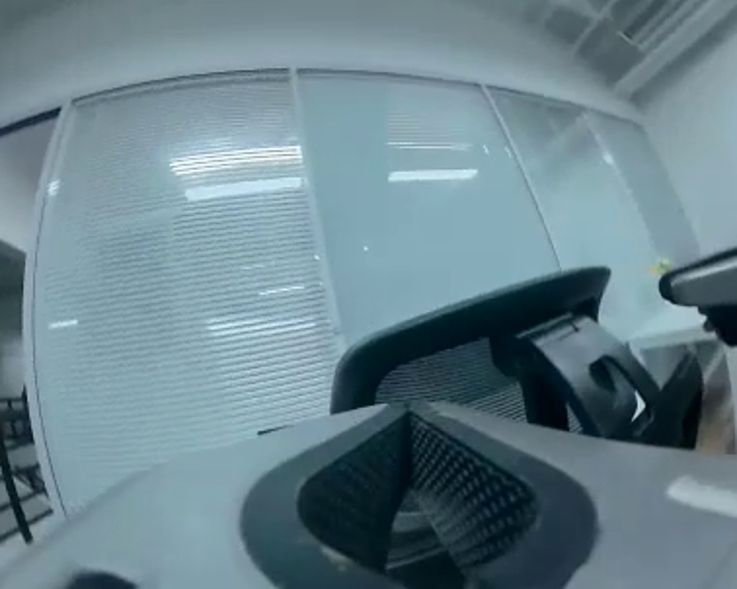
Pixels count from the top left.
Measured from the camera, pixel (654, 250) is 152 centimetres away.
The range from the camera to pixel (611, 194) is 151 centimetres.
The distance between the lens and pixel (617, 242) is 142 centimetres.
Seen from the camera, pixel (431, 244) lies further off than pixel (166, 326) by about 25 centimetres.
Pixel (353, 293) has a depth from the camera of 103 centimetres.
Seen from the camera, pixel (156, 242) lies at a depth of 91 centimetres.
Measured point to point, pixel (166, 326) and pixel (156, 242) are 30 centimetres apart.
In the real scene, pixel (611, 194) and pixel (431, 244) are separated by 147 centimetres, point to point.
